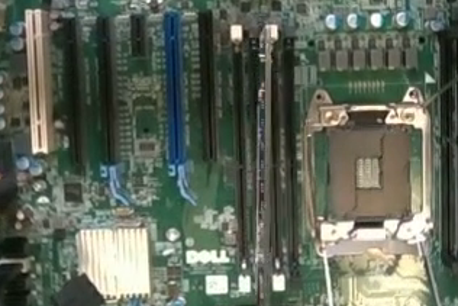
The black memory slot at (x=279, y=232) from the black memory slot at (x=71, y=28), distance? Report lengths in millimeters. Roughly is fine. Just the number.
177
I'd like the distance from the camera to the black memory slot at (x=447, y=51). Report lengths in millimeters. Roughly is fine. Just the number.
341
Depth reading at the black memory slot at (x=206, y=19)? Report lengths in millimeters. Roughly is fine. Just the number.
341
